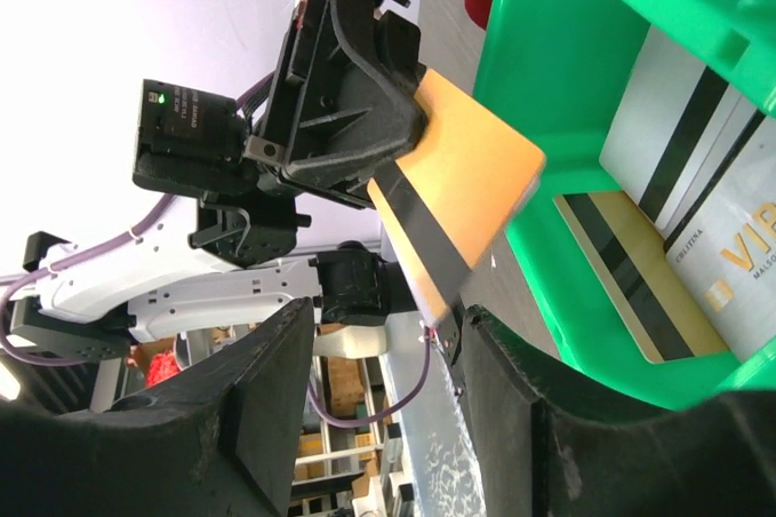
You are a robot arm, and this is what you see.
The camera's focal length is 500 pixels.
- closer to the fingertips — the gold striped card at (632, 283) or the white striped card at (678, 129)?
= gold striped card
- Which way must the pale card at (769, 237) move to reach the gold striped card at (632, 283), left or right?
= left
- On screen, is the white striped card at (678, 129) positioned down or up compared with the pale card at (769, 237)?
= up
